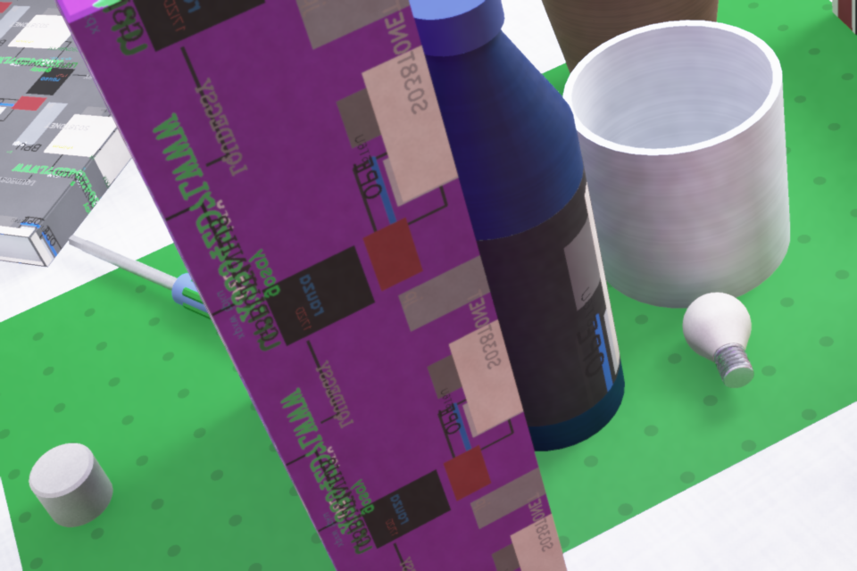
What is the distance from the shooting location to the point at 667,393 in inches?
19.76

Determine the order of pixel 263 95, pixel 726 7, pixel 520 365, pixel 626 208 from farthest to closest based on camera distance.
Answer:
pixel 726 7
pixel 626 208
pixel 520 365
pixel 263 95

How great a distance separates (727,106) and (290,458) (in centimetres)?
30.3

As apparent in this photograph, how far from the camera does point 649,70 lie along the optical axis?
21.39 inches

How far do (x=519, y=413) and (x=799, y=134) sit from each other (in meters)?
0.304

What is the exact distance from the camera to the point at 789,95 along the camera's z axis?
60.7 cm

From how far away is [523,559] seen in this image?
37.4 cm

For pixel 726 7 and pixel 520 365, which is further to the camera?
pixel 726 7

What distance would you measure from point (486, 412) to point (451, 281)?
0.046m

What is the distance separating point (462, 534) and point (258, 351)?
0.097 metres

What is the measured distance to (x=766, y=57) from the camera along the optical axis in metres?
0.503

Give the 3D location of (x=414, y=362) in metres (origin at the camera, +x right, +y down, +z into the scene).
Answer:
(-0.003, 0.018, 0.310)

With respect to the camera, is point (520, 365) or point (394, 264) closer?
point (394, 264)

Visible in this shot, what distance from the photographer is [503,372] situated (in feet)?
1.066

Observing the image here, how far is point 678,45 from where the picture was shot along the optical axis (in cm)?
53.5

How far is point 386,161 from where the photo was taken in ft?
0.894

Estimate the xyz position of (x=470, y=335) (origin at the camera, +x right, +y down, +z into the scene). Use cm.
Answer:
(1.0, 1.2, 31.3)
